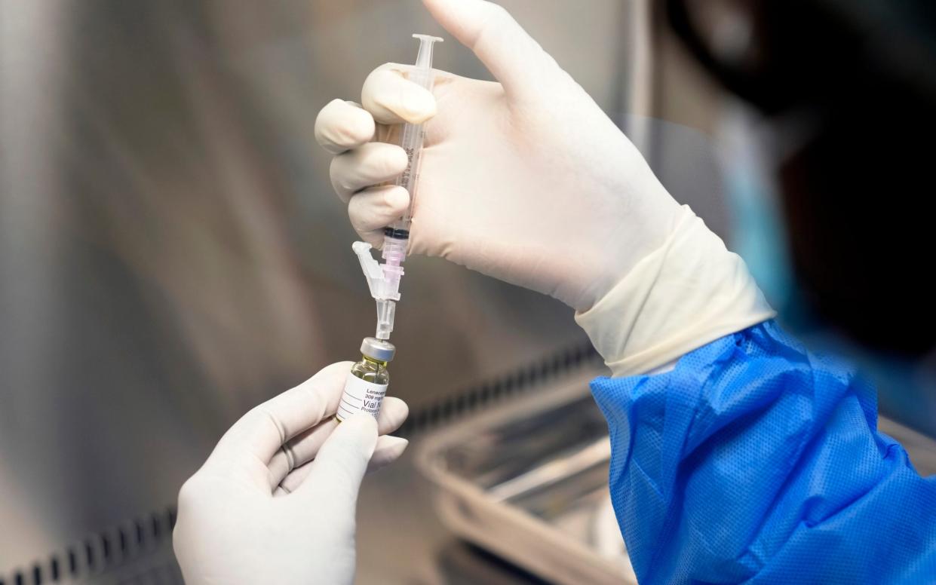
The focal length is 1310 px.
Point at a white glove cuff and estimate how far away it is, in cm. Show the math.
Pixel: (675, 301)
Opposite edges: (596, 348), (742, 260)
Size in the image = √((742 − 596)² + (348 − 260)²) = 170 px
Physical size ≈ 6.7 cm
Depth = focal length × physical size / size in the image = 1310 × 6.7 / 170 = 51.6 cm
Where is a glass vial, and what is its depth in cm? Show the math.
Pixel: (367, 380)
Opposite edges: (344, 419), (383, 340)
Size in the image = √((383 − 344)² + (419 − 340)²) = 88 px
Physical size ≈ 3.4 cm
Depth = focal length × physical size / size in the image = 1310 × 3.4 / 88 = 50.6 cm
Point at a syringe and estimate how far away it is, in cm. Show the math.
Pixel: (402, 225)
Opposite edges: (376, 335), (430, 38)
Size in the image = √((430 − 376)² + (335 − 38)²) = 302 px
Physical size ≈ 11.9 cm
Depth = focal length × physical size / size in the image = 1310 × 11.9 / 302 = 51.6 cm
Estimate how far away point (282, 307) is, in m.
0.635
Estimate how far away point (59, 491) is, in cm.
57.6
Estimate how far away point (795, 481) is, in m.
0.488
